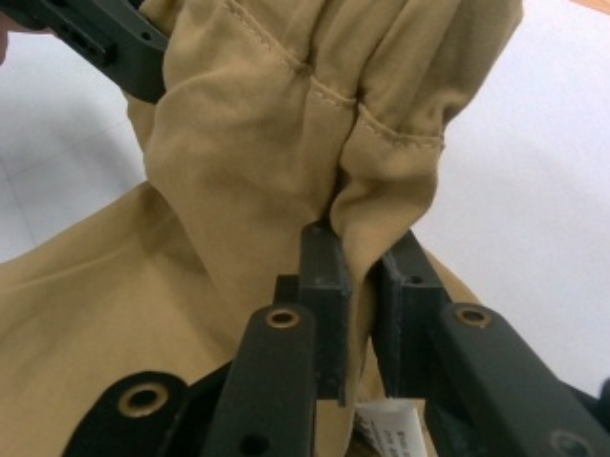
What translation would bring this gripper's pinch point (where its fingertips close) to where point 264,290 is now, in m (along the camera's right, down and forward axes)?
(-0.022, 0.008, 0.001)

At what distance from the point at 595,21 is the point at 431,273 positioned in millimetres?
315

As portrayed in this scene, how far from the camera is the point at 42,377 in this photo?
0.175 meters

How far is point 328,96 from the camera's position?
0.279 ft

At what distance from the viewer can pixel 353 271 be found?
9.1cm

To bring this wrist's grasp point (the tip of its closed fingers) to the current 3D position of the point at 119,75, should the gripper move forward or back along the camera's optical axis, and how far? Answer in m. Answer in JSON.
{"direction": "forward", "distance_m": 0.021}

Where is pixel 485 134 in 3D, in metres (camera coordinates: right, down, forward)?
(0.103, -0.054, 0.235)

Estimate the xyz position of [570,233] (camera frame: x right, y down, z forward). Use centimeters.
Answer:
(12.5, 0.2, 19.1)

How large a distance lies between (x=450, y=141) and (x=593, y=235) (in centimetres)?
8.6

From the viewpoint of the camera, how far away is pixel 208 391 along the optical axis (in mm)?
65

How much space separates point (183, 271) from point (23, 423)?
0.085m

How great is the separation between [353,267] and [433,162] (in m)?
0.028

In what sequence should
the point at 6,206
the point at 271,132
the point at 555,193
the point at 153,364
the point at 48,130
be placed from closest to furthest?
the point at 271,132 → the point at 153,364 → the point at 555,193 → the point at 6,206 → the point at 48,130

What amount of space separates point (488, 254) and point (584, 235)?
4.7 centimetres

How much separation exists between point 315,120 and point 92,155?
0.218 m

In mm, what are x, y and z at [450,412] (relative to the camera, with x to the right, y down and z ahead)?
(26, 32, 72)

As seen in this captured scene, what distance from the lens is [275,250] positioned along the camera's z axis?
108 millimetres

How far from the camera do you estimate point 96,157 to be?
25.7 centimetres

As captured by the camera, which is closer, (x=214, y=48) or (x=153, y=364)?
(x=214, y=48)

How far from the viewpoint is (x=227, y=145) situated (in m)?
0.095

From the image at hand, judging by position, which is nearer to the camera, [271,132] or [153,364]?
[271,132]

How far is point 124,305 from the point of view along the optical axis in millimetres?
191

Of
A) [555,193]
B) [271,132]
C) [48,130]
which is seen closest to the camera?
[271,132]

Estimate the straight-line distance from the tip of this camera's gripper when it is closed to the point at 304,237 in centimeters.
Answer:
2.0

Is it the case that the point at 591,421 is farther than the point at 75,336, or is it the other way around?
the point at 75,336

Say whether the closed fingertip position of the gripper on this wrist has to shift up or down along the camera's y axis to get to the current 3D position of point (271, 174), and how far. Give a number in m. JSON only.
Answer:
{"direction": "up", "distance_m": 0.021}

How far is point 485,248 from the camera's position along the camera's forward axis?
191 millimetres
